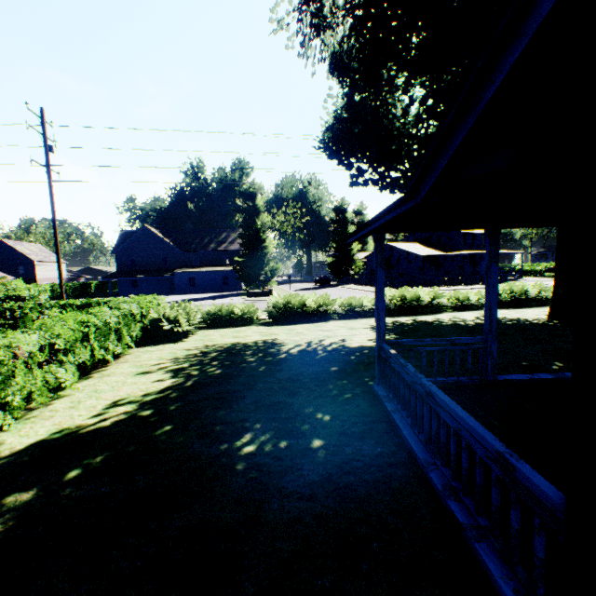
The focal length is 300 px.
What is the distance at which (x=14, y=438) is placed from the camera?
5.51 metres

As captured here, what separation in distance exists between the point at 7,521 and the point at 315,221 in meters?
80.2

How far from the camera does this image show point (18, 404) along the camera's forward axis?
5.59m

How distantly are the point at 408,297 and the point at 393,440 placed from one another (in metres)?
13.8

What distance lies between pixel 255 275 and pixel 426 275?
25.7 meters

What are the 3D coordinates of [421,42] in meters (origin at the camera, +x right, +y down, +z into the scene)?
(4.45, -9.23, 10.76)

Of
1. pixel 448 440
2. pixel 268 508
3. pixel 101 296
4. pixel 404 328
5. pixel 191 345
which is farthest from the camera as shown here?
pixel 101 296

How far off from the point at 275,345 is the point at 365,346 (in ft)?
11.4

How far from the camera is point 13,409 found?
568 cm

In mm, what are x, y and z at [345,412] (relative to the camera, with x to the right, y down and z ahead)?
(964, 2294, 5992)

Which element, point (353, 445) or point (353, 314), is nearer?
point (353, 445)

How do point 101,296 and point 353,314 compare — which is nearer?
point 353,314

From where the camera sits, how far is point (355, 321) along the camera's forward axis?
1608 cm

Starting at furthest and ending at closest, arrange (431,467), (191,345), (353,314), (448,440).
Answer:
(353,314)
(191,345)
(448,440)
(431,467)

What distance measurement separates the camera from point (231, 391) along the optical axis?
23.9 feet

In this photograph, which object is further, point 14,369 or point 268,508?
point 14,369

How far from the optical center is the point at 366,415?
5.81 meters

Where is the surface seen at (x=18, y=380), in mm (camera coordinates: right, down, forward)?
(-5392, 1588, 5742)

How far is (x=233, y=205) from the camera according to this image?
60.7m

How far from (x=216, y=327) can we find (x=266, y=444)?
1183cm

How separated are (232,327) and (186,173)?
61024 mm

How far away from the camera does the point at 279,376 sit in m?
8.16

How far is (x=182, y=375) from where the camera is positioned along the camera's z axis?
8555mm
